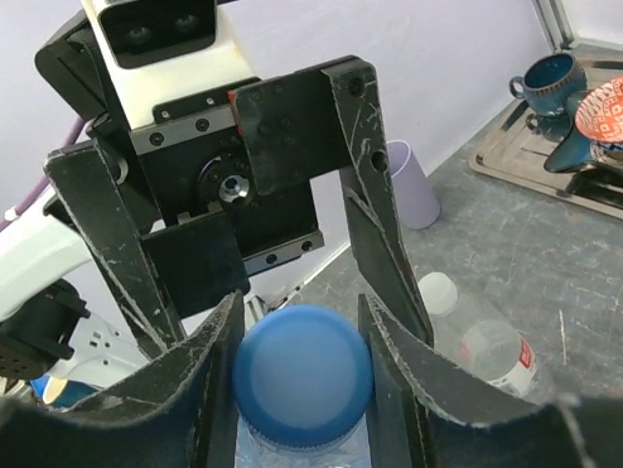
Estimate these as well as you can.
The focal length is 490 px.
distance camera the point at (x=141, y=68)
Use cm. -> about 20.3 cm
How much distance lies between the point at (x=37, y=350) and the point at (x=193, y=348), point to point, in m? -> about 0.440 m
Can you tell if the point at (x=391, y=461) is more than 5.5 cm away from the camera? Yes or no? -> yes
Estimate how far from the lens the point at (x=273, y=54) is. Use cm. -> about 73.7 cm
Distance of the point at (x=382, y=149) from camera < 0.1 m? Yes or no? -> no
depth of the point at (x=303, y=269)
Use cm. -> about 89.6 cm
